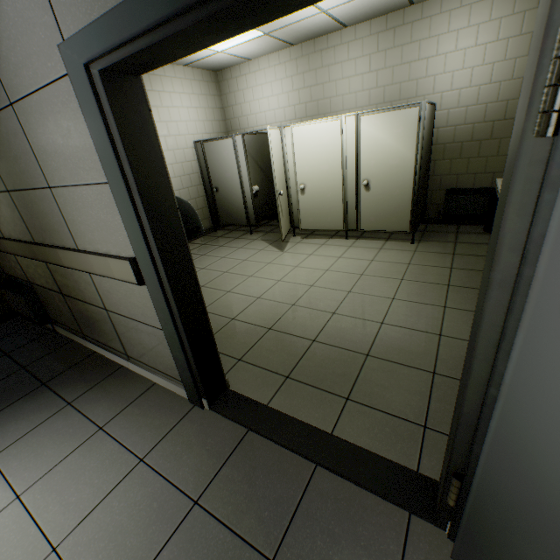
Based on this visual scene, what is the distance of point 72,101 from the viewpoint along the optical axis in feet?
4.55

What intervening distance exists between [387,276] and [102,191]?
124 inches

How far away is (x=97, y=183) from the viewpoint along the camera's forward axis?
158 centimetres

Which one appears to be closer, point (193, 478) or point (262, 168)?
point (193, 478)

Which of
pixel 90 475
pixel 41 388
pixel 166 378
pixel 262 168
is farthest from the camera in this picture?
pixel 262 168

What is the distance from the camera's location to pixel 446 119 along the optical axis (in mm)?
4539

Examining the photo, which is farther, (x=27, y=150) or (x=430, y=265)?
(x=430, y=265)

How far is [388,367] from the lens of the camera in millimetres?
2225

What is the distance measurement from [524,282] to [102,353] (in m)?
3.30

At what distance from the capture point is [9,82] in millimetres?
1608

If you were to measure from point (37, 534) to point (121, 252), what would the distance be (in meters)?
1.58

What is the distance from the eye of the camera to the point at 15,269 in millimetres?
3264

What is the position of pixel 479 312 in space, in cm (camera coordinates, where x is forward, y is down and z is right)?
(84, 10, 60)

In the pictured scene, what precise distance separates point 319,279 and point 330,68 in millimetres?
4061

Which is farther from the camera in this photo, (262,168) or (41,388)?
(262,168)

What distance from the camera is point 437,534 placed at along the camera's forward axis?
50.8 inches

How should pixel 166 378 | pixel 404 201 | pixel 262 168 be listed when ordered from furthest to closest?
1. pixel 262 168
2. pixel 404 201
3. pixel 166 378

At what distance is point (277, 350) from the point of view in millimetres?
2578

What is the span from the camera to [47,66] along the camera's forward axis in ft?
4.49

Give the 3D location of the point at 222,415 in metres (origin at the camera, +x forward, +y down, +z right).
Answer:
(2.00, 0.97, -0.41)

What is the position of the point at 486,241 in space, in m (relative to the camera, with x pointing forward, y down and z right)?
(4.25, -0.59, 3.12)

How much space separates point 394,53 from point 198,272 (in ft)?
15.6

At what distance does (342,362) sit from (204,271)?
2.93m
